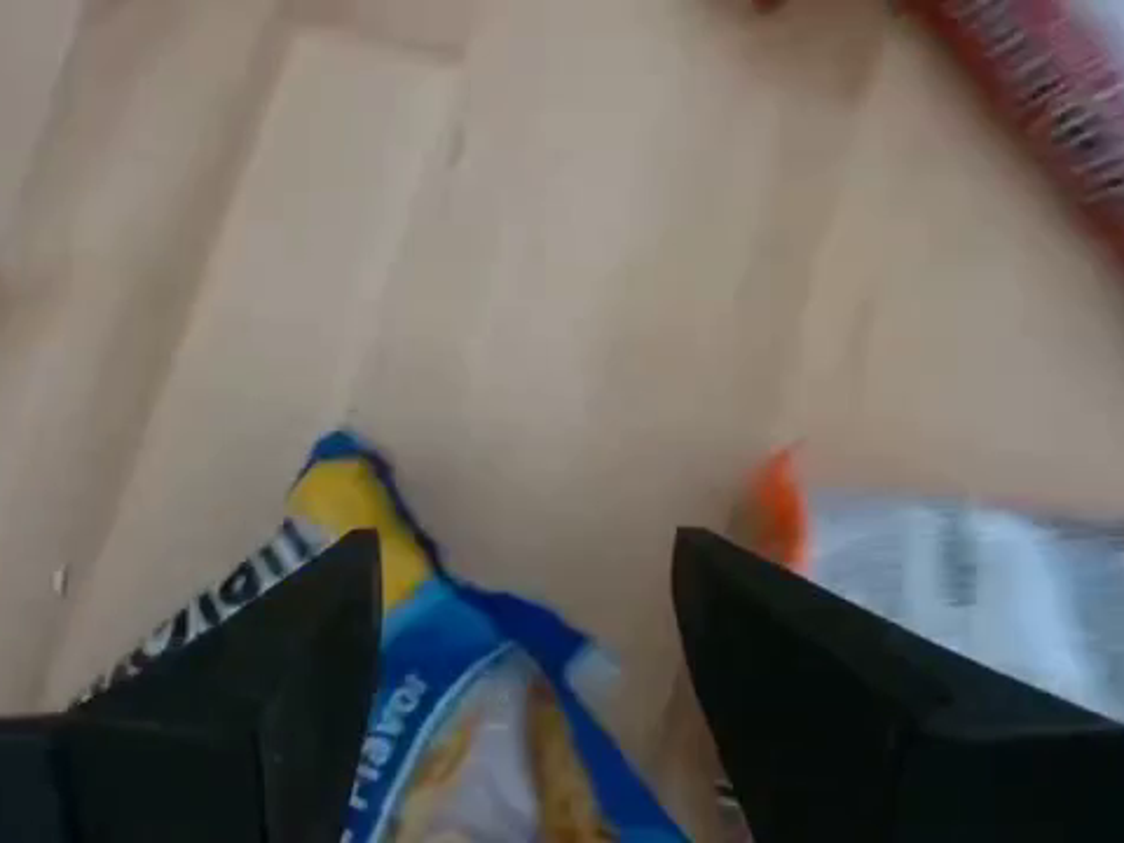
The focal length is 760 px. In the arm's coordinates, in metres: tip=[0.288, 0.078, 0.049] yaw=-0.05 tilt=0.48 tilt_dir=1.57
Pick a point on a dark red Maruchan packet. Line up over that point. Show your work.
Dark red Maruchan packet: pixel (1092, 69)
Where the gripper would land: (520, 543)
Offset right in the image ≈ 0.119 m
Offset up in the image ≈ 0.099 m
Image right, in the arm's axes = (cos(yaw), sin(yaw)) = (cos(-0.05), sin(-0.05)) = (0.999, -0.050)
Image up, in the arm's axes = (-sin(yaw), cos(yaw)) = (0.050, 0.999)
Move = offset right * image right + offset up * image up = 0.119 * (0.999, -0.050) + 0.099 * (0.050, 0.999) = (0.124, 0.093) m
Goal = tip + move = (0.288, 0.078) + (0.124, 0.093) = (0.412, 0.171) m
Distance to move = sqrt(0.124^2 + 0.093^2) = 0.155 m
Already lined up (within 0.02 m)? 0.155 >= 0.02, so no
